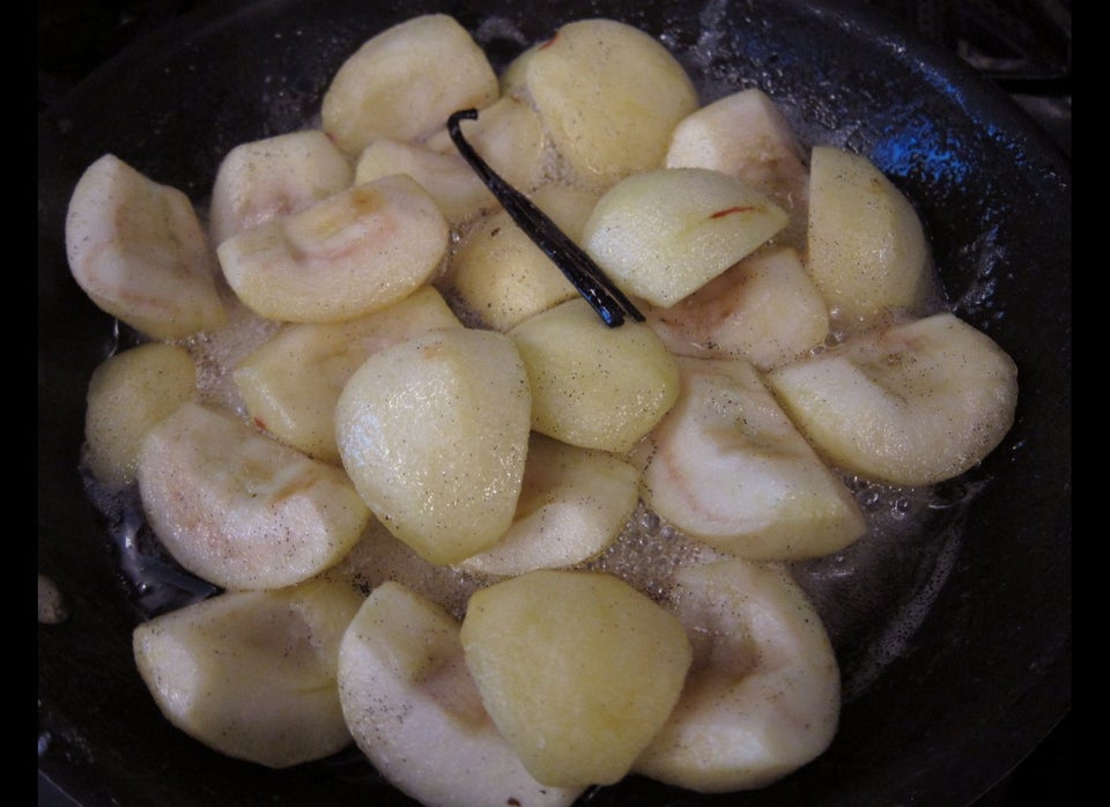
[INFO] true length of the peeled apple piece seen at column 905, row 399: 6.5 cm
[INFO] width (the peeled apple piece seen at column 905, row 399): 4.4 cm
[INFO] the peeled apple piece seen at column 905, row 399 observed depth: 37.7 cm
